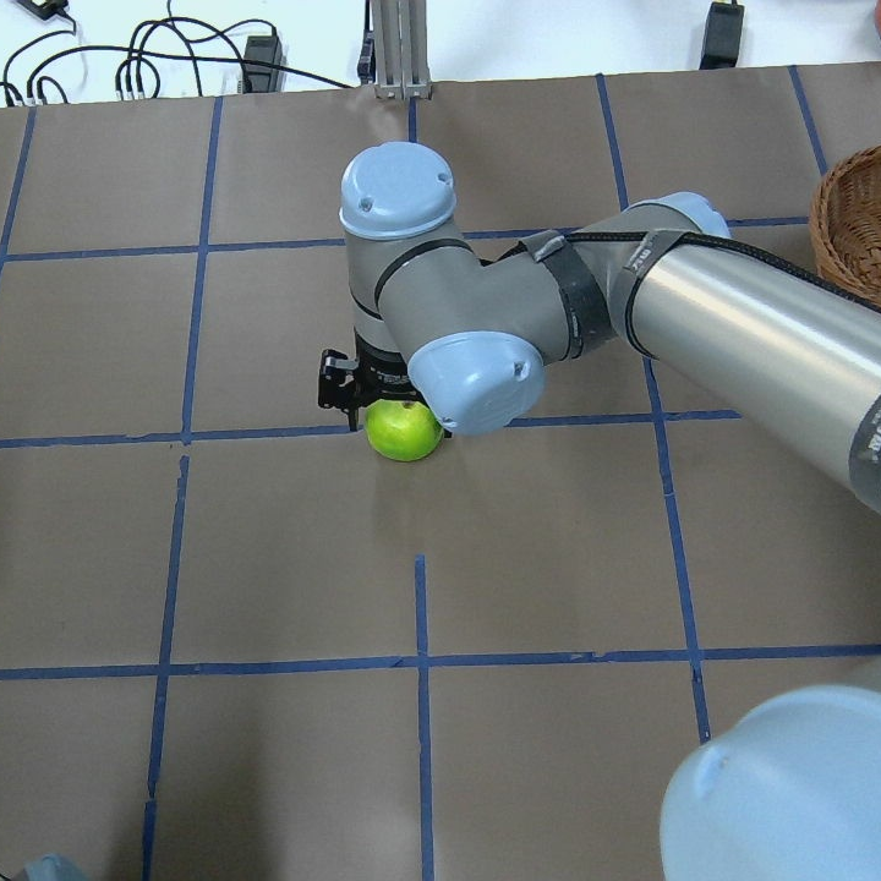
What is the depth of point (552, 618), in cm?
79.7
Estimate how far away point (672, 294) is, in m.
0.480
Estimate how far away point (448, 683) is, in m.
0.773
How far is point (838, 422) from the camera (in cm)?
37.1
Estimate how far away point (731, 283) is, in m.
0.451
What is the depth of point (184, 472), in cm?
87.3
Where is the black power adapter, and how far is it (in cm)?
(257, 77), 116.7 cm
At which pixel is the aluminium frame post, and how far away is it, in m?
(399, 27), 0.974 m
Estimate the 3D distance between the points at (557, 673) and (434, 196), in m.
0.449
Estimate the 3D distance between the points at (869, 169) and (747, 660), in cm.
54.4
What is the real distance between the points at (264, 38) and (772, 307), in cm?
102.0
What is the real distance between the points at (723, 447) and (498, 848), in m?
0.438
